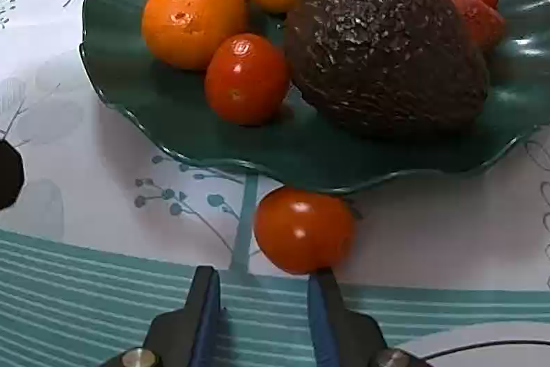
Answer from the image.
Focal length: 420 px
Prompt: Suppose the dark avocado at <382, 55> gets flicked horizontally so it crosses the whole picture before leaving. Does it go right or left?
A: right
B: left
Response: B: left

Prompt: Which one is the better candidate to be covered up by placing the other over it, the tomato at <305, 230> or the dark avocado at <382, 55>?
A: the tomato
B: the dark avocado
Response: A: the tomato

